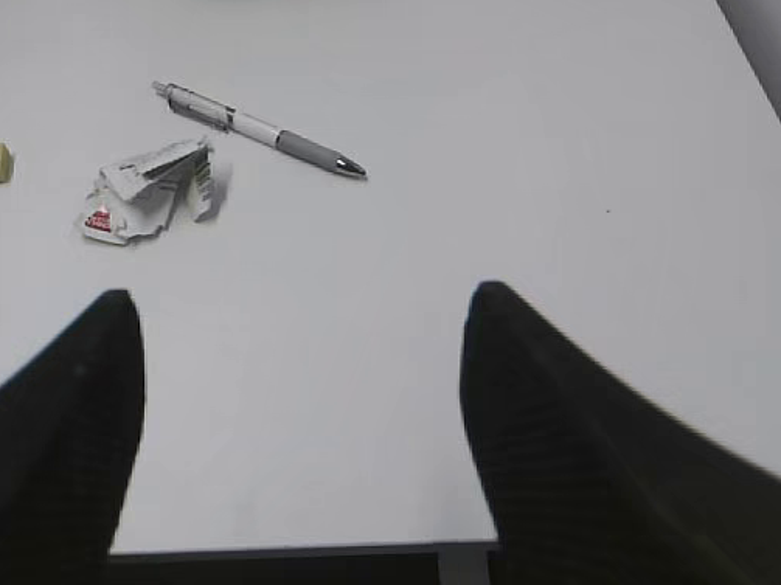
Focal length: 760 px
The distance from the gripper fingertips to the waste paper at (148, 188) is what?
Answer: 289 millimeters
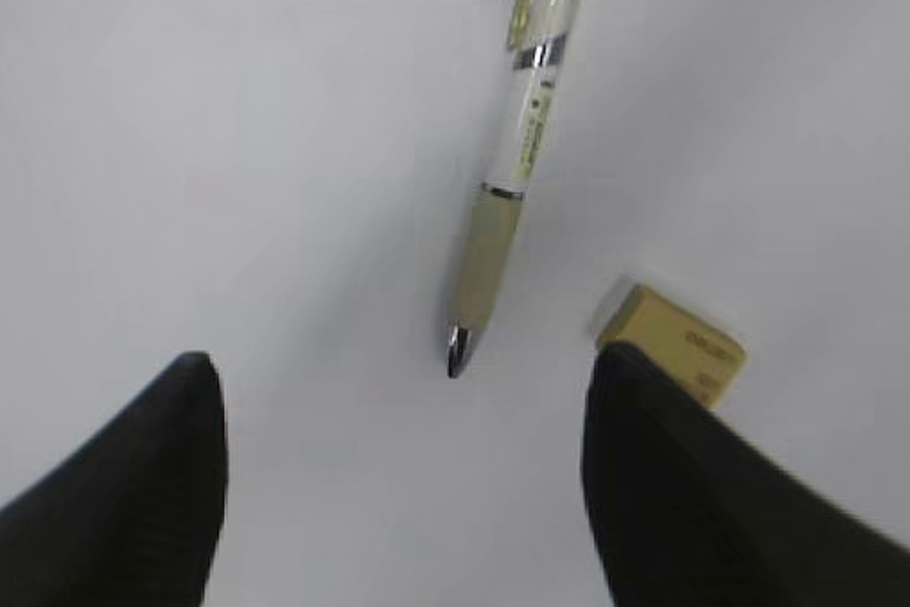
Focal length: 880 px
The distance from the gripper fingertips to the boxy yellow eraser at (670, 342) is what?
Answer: 124 millimeters
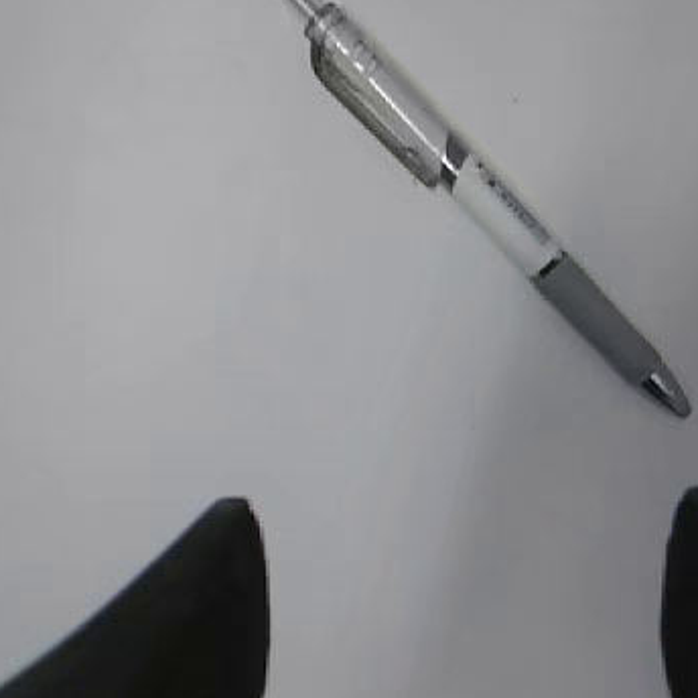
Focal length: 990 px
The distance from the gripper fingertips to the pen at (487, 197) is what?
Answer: 141 millimeters
